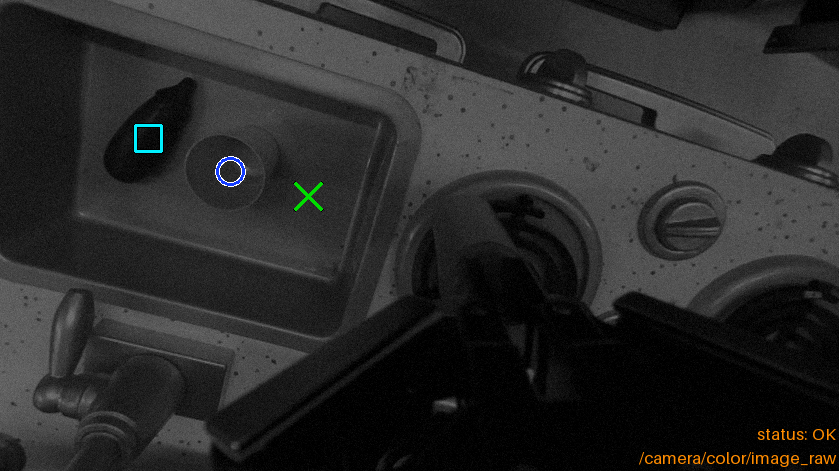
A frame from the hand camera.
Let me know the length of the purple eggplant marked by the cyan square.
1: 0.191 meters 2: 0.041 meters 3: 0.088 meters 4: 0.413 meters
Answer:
3: 0.088 meters
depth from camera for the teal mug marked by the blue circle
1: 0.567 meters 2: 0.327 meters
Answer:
2: 0.327 meters
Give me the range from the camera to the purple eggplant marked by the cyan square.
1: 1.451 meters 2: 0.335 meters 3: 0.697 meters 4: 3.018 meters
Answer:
2: 0.335 meters
